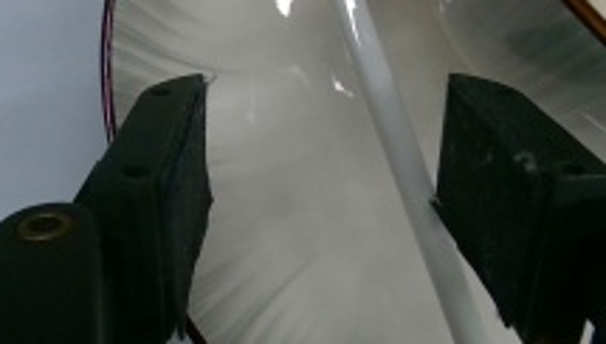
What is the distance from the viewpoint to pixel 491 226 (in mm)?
87

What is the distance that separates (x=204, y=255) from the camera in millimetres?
117

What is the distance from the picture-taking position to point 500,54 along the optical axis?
0.090 metres

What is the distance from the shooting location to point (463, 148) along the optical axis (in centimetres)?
9.4

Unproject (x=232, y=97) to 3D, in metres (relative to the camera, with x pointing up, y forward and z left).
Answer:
(0.016, 0.133, 0.016)

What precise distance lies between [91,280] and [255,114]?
0.075 meters

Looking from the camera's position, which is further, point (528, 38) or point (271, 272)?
point (271, 272)

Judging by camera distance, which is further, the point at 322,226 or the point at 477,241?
the point at 322,226

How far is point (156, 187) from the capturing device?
7.3 centimetres

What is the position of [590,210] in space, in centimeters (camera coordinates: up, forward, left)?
(-0.4, 7.5, -3.4)

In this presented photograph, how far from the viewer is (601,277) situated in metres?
0.075

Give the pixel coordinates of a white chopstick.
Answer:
(365, 52)

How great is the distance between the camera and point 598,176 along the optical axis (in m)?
0.074

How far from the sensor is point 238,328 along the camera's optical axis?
0.112 m

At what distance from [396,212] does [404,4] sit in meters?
0.051

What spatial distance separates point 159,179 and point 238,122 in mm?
59

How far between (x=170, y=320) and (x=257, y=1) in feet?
0.269

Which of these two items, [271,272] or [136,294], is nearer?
[136,294]
